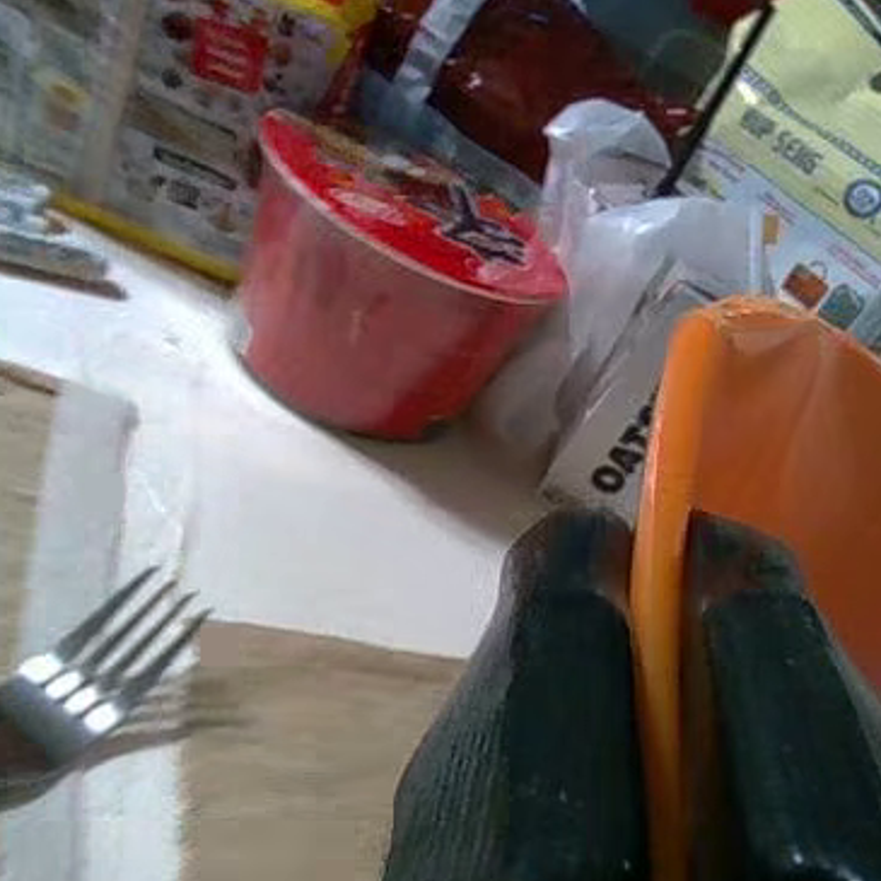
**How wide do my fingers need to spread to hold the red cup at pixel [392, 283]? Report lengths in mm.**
106

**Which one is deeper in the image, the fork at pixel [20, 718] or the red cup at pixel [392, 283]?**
red cup

